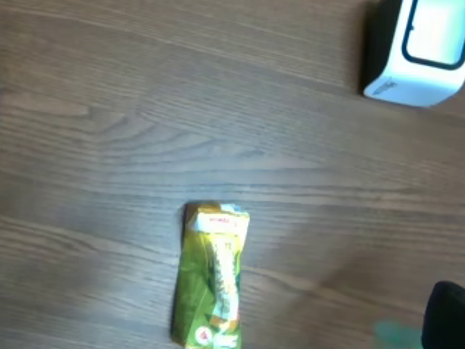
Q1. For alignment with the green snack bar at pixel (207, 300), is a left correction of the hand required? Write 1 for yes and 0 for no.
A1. 0

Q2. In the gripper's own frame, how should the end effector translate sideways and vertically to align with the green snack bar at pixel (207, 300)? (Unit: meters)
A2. Right by 0.03 meters / down by 0.24 meters.

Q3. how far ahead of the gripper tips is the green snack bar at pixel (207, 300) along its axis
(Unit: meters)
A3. ~0.24 meters.

